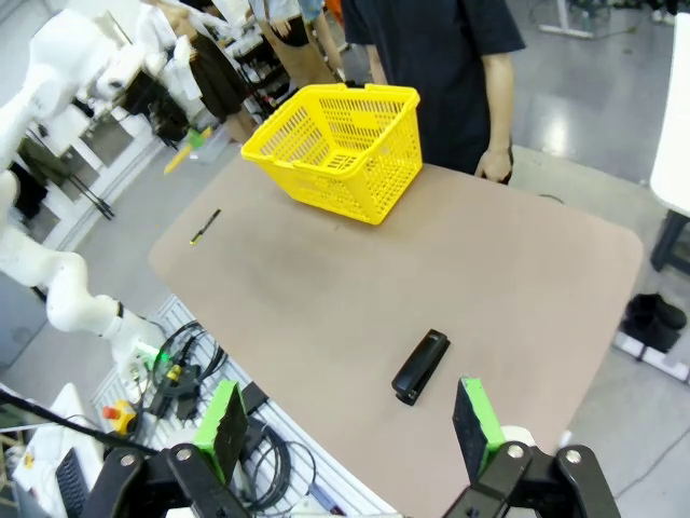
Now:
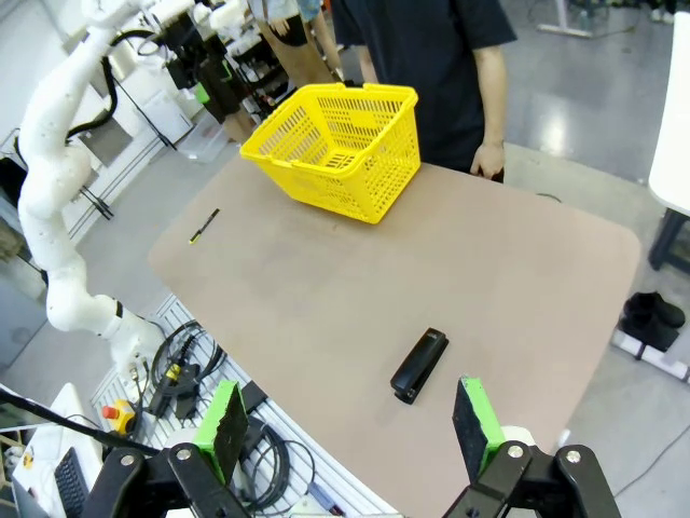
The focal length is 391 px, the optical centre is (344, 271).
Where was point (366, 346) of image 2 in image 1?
[367, 348]
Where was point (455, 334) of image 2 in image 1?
[456, 335]
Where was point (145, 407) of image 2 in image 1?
[145, 407]
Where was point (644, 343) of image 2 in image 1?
[645, 345]
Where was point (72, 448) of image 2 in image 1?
[73, 448]
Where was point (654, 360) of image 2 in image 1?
[656, 362]
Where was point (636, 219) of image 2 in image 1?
[638, 220]
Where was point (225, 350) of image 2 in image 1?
[226, 350]
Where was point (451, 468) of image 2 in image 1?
[450, 469]
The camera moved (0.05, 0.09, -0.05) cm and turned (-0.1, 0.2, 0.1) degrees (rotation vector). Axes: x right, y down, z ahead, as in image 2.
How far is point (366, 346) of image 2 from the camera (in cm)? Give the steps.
Same point in image 1: (367, 348)
Lens distortion: small
Without the rotation = (367, 348) rotated by (0.1, -0.2, -0.1) degrees = (366, 347)
Parallax in y = 347 − 346 = 1 px, too small to triangulate
Depth ≈ 66.0 cm
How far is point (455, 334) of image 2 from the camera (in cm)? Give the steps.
Same point in image 1: (456, 335)
Lens distortion: small
Without the rotation = (456, 335) rotated by (0.1, -0.2, -0.1) degrees = (455, 334)
Parallax in x = 455 − 455 = 0 px, too small to triangulate
Depth ≈ 60.7 cm
